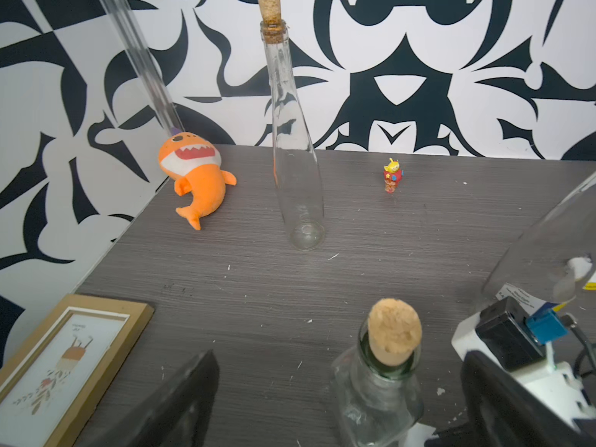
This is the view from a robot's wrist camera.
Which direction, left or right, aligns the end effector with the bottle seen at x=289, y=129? left
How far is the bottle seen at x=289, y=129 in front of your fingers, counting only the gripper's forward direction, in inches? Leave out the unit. 11.2
